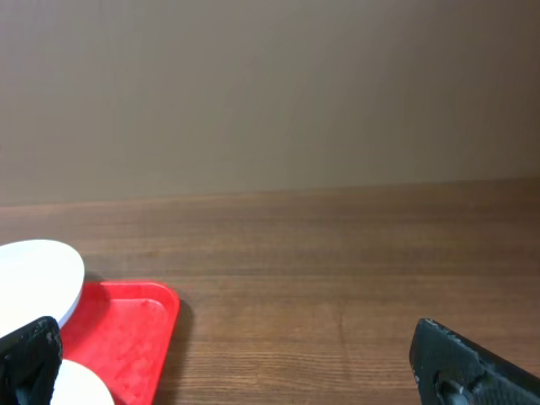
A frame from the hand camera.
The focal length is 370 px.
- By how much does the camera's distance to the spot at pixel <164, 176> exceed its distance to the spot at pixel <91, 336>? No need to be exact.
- 0.26 metres.
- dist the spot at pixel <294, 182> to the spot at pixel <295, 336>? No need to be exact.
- 0.31 metres.
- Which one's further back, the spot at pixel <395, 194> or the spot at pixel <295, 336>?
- The spot at pixel <395, 194>.
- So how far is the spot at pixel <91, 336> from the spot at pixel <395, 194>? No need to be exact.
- 0.46 metres.
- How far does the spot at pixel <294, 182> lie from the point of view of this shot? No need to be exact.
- 0.61 metres.
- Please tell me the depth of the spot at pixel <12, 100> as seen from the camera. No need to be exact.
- 0.54 metres.
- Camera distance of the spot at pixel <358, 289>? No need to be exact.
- 0.39 metres.
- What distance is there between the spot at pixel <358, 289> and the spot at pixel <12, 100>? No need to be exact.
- 0.57 metres.
